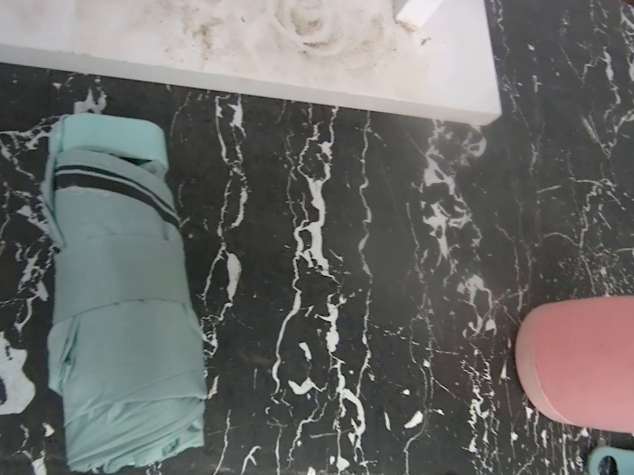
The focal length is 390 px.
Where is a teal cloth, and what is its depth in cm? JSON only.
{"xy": [126, 362], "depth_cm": 15.8}
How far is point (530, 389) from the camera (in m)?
0.27
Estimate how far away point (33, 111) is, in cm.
22.0
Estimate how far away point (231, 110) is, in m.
0.25
